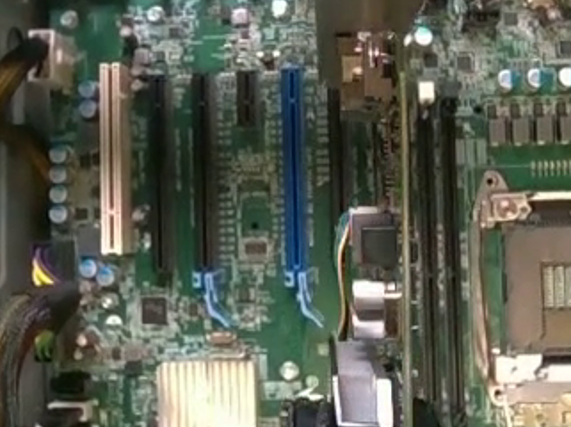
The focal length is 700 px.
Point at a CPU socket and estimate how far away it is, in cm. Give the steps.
Pixel: (562, 287)
Opposite edges: (559, 191), (563, 394)
Span in pixels = √((563 - 559)² + (394 - 191)²) = 203 px
Physical span ≈ 8.7 cm
Distance = focal length × physical span / span in pixels = 700 × 8.7 / 203 = 30.0 cm
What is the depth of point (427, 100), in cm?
30.0
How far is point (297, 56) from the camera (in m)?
0.324
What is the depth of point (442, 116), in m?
0.311
